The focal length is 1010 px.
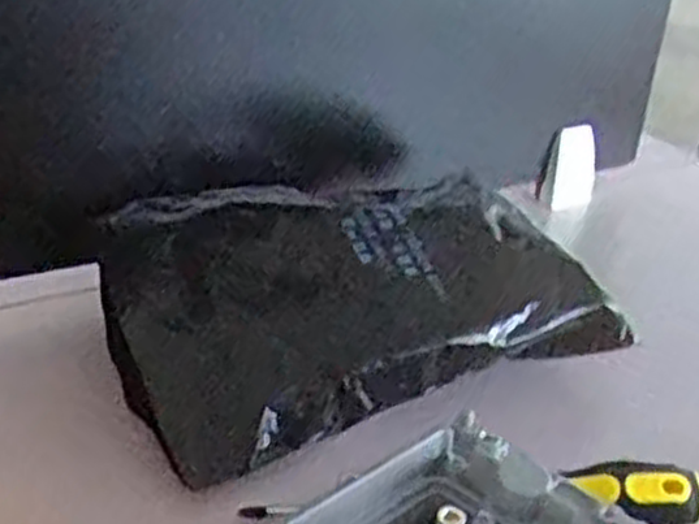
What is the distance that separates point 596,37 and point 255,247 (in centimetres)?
42.8

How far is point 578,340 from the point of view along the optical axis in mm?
544

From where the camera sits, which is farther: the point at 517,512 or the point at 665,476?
the point at 665,476

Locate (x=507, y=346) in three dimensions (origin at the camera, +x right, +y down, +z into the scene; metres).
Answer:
(0.081, 0.043, 0.511)

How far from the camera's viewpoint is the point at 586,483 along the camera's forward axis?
423 millimetres

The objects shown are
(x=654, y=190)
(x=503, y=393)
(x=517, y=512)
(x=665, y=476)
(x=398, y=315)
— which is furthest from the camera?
(x=654, y=190)

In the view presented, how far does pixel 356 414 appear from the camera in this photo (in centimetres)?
48.6

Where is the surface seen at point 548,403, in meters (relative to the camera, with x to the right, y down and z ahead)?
(0.119, 0.085, 0.597)

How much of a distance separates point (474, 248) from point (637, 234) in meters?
0.333

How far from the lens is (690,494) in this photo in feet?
1.414

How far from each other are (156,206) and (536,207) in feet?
1.104

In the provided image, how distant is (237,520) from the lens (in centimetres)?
43.6

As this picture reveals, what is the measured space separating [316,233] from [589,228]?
0.345 meters

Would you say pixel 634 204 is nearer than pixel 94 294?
No

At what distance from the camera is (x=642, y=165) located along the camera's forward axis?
79.1cm

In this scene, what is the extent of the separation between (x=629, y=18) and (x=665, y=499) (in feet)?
1.506

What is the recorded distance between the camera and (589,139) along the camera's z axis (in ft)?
2.461

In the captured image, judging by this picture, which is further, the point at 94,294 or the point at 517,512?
the point at 94,294

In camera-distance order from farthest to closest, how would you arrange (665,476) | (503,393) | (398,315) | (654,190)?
(654,190) → (503,393) → (398,315) → (665,476)

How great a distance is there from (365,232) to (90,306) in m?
0.146

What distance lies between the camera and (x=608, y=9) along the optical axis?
0.781m

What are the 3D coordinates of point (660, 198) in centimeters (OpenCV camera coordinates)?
(25.0, -5.1, 79.6)

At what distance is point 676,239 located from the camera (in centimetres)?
82.9
